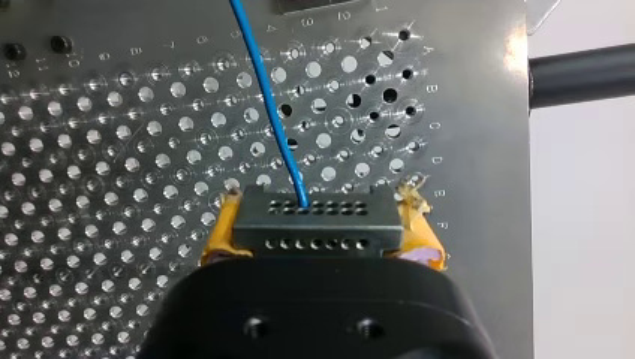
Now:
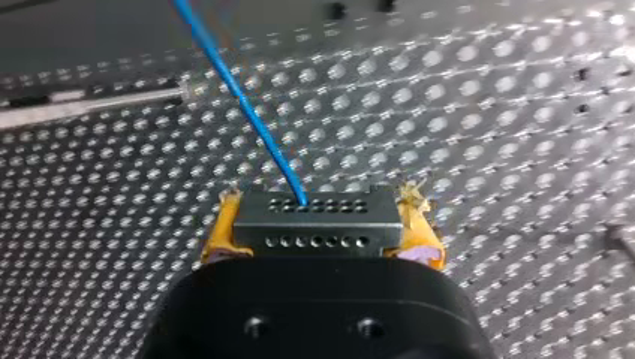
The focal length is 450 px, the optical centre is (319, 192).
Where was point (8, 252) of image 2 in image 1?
out of view
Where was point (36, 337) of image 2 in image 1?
out of view
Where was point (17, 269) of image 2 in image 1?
out of view
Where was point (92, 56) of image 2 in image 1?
out of view
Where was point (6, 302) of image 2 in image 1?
out of view
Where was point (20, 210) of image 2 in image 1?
out of view
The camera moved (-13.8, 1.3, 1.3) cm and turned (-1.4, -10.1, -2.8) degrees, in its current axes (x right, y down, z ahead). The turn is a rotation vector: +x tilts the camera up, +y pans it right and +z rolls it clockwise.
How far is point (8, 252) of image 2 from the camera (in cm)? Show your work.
Same point in image 1: out of view, so can't triangulate
Depth: about 46.1 cm
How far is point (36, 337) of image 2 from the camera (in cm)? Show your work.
Same point in image 1: out of view, so can't triangulate
Depth: about 48.8 cm
